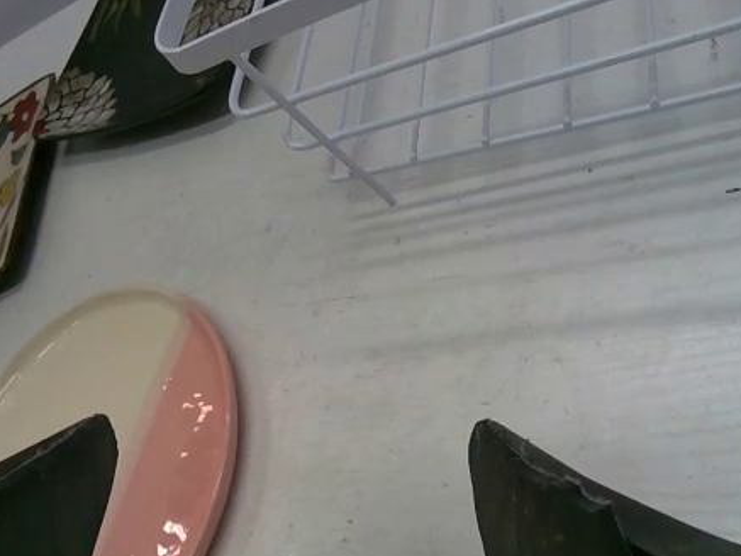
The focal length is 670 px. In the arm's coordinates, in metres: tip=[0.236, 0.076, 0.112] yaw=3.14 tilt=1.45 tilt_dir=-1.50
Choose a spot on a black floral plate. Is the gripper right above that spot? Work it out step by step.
Black floral plate: at (117, 83)
Spot straight below the gripper: (457, 541)
Offset right in the picture ≈ -0.218 m
Offset up in the picture ≈ 0.366 m
Picture right, in the arm's axes = (cos(yaw), sin(yaw)) = (cos(3.14), sin(3.14)) = (-1.000, 0.002)
Picture up, in the arm's axes = (-sin(yaw), cos(yaw)) = (-0.002, -1.000)
Move = offset right · picture right + offset up · picture up = -0.218 · (-1.000, 0.002) + 0.366 · (-0.002, -1.000) = (0.217, -0.366) m
Goal = tip + move = (0.236, 0.076) + (0.217, -0.366) = (0.453, -0.290) m
Length of the move = √(0.217² + (-0.366)²) = 0.425 m
Lined up (within 0.02 m)? 0.425 ≥ 0.02, so no
